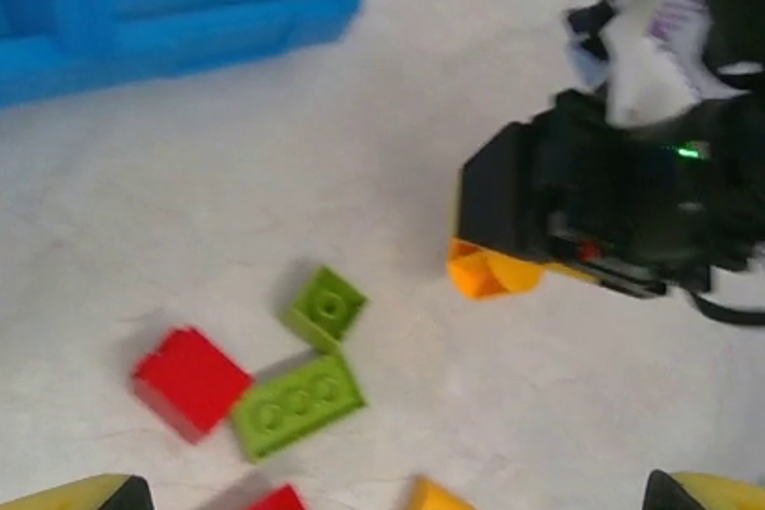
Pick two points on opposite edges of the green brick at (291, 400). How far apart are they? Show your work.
Physical size ≈ 3.0 cm
Edges: (280, 376), (308, 433)
Apparent size = √((308 − 280)² + (433 − 376)²) = 64 px
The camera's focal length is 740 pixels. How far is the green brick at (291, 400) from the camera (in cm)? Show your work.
Distance = focal length × physical size / apparent size = 740 × 3.0 / 64 = 34.7 cm
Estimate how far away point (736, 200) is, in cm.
25.4
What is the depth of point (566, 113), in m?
0.288
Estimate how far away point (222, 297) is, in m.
0.363
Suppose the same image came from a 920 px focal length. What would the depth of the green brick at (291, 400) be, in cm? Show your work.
Distance = focal length × physical size / apparent size = 920 × 3.0 / 64 = 43.1 cm
